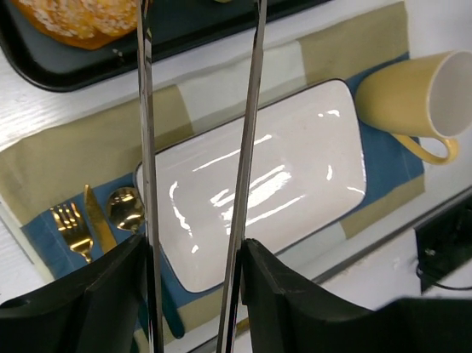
**how far from the cup at (424, 97) are the gripper tips right now
(A) 42.0 cm (B) 28.0 cm**
(B)

**How far do the fingertips need to slide left or right to match up with the bread at (88, 25)?
(A) right: 7.3 cm (B) left: 7.3 cm**
(B)

**What advance is still needed to bring the fingertips level with the bread at (88, 25)?
(A) 8.1 cm (B) 14.8 cm (C) 27.1 cm (D) 49.5 cm**
(B)

